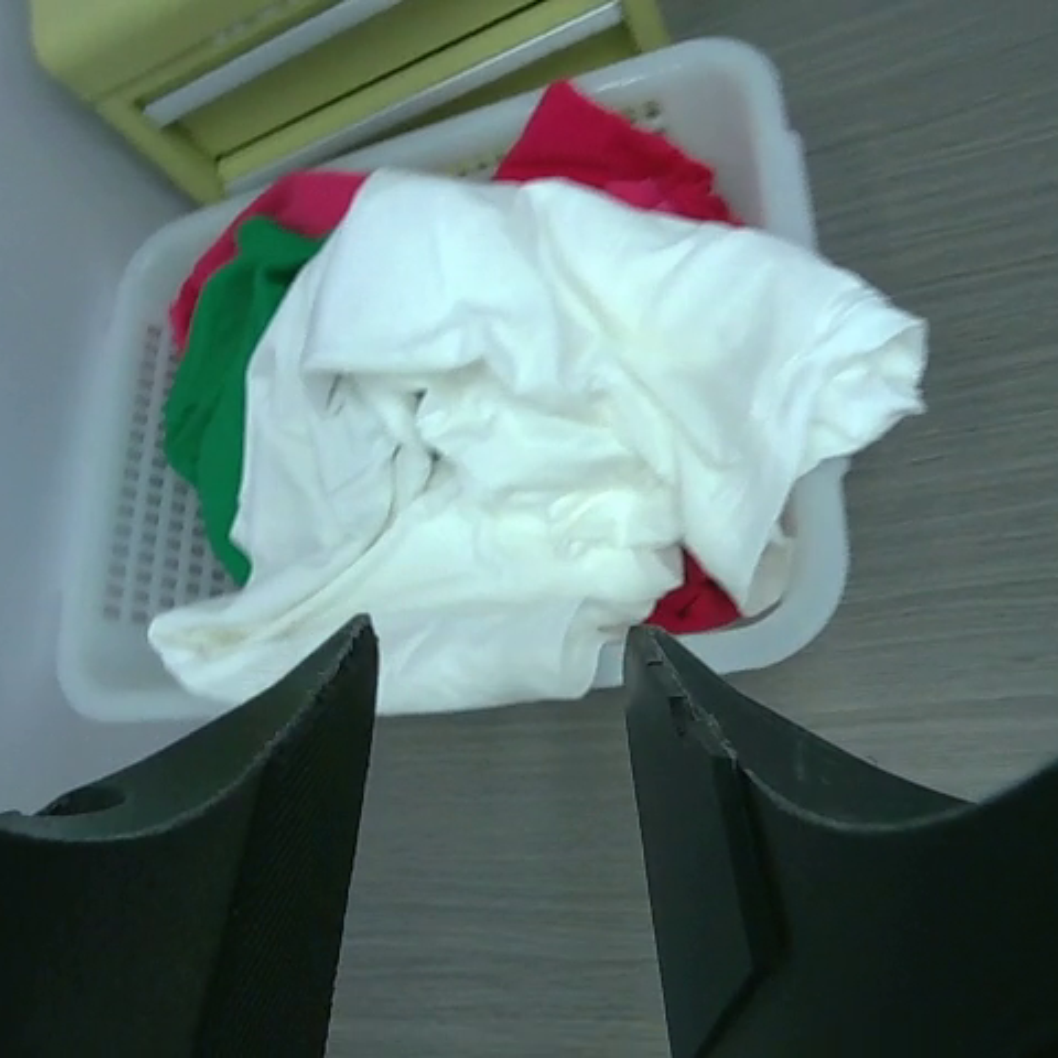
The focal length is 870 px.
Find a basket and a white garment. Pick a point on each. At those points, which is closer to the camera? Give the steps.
Basket: at (139, 560), depth: about 43.1 cm
White garment: at (521, 391), depth: about 28.9 cm
Comparison: 28.9 < 43.1
Closer: white garment
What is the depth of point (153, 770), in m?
0.085
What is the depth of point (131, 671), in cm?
40.0
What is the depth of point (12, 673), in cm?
38.0
